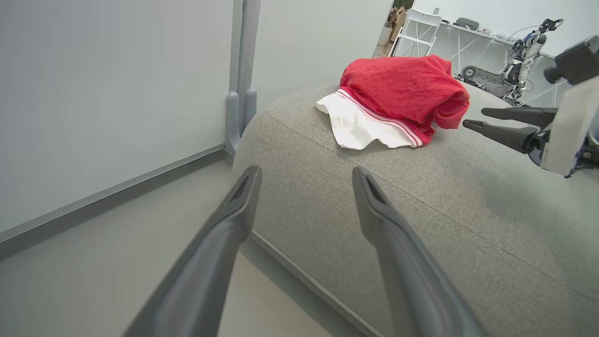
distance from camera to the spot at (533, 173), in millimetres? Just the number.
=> 329
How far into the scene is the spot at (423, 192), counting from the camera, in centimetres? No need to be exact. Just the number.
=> 27
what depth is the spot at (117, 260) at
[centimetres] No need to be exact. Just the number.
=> 43
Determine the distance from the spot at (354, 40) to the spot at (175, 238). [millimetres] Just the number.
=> 1061
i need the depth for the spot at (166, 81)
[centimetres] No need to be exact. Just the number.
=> 46
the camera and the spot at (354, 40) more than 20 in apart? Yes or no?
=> yes
